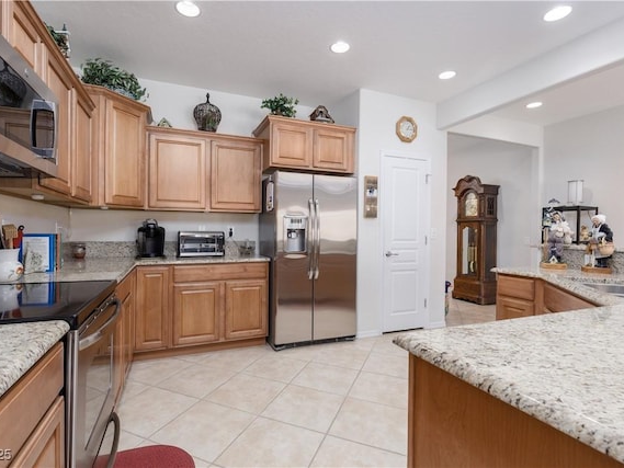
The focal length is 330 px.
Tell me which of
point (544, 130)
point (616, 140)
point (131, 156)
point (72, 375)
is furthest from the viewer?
point (544, 130)

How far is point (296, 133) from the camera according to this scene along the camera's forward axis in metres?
3.32

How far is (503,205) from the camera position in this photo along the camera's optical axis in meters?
5.57

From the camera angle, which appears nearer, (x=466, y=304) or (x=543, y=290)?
(x=543, y=290)

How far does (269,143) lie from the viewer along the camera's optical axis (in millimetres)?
3276

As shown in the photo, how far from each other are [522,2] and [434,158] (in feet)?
6.35

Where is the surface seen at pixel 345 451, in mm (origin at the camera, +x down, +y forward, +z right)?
(1158, 1765, 179)

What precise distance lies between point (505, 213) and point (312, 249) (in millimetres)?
3934

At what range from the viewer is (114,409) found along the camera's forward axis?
190cm

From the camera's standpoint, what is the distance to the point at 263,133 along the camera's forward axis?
345cm

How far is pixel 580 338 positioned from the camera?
932mm

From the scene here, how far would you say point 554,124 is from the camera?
4895 mm

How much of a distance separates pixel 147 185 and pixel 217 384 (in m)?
1.89

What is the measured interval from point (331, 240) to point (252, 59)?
6.04 ft

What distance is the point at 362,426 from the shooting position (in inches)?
78.1

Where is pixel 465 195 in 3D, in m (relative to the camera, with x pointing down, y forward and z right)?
(-0.66, 5.78, 2.64)

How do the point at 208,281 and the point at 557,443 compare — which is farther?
the point at 208,281

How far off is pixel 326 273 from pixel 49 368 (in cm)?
259

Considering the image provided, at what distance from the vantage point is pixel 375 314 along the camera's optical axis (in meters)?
3.72

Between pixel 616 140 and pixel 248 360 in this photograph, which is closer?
pixel 248 360

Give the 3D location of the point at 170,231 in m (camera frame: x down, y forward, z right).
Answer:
(-0.02, 3.44, -1.50)

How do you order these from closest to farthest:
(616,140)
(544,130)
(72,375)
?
1. (72,375)
2. (616,140)
3. (544,130)

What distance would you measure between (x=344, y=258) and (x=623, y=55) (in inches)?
102
